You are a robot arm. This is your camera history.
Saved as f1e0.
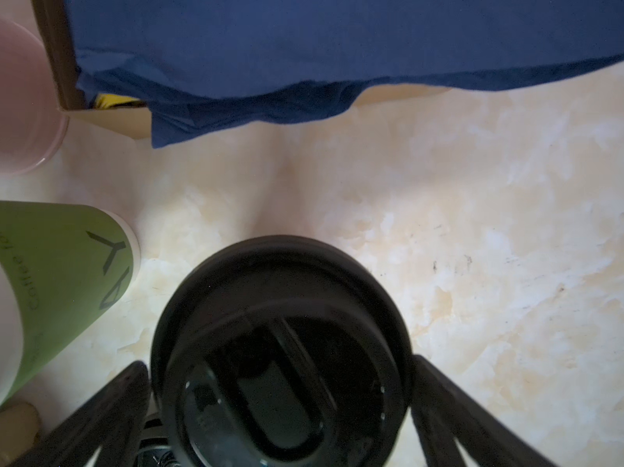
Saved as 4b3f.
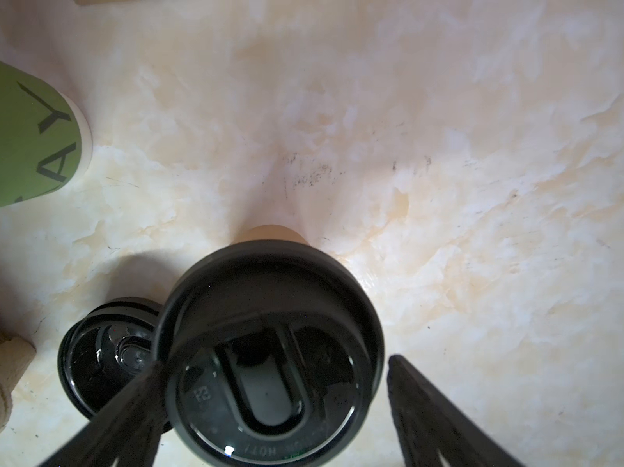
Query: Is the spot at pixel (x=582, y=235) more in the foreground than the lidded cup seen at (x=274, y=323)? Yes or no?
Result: No
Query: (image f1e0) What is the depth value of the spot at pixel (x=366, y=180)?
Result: Approximately 17.8 cm.
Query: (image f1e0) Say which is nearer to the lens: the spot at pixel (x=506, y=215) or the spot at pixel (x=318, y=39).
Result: The spot at pixel (x=318, y=39) is nearer the lens.
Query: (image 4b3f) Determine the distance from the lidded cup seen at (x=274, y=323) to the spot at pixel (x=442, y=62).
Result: 18.2 cm
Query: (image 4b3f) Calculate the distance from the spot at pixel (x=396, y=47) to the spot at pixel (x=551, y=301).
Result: roughly 20.9 cm
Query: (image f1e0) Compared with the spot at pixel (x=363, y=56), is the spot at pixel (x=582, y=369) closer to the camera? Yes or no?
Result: No
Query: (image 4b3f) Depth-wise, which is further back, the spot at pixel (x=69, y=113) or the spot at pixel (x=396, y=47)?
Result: Probably the spot at pixel (x=396, y=47).
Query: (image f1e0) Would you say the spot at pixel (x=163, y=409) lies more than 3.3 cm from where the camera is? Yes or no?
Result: Yes
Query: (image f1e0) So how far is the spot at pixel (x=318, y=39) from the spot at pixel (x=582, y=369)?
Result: 26.8 cm or so.
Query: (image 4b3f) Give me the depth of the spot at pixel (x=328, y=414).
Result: I'd say 9.6 cm.
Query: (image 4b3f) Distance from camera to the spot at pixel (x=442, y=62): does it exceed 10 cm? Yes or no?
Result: Yes
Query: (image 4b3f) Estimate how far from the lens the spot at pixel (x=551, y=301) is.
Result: I'd say 22.7 cm.
